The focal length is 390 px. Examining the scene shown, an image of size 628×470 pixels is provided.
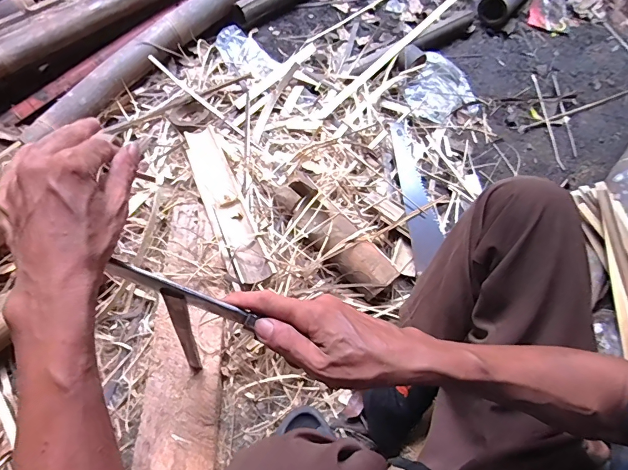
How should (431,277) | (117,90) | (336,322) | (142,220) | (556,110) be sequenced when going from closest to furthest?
(336,322)
(431,277)
(142,220)
(117,90)
(556,110)

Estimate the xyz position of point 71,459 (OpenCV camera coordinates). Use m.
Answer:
(-0.144, 0.134, 0.234)

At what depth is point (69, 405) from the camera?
9.39 inches

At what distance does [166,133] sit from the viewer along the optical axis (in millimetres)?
903

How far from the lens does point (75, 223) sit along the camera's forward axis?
261 mm

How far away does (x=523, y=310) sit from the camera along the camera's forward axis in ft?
1.50

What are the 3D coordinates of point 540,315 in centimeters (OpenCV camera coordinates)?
(26.6, 9.4, 46.1)

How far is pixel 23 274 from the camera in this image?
255 mm

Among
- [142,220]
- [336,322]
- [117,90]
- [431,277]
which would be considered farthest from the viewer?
[117,90]

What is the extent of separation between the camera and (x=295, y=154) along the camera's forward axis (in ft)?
2.88

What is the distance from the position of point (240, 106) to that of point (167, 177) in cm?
24.5

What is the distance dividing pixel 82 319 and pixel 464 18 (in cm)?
122.5

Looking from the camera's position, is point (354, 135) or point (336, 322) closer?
point (336, 322)

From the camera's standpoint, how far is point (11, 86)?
0.88 meters

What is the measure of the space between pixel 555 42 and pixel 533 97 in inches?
10.37

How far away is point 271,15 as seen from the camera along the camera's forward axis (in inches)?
42.44

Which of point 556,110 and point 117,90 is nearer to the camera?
point 117,90

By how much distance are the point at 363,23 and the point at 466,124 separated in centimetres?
43.7

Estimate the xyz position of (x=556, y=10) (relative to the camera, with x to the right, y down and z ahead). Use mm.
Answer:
(749, -694, 1211)

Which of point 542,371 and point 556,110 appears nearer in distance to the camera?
point 542,371

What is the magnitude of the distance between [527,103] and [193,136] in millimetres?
848

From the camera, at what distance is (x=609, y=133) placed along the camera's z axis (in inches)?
39.07

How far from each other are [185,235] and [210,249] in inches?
2.29
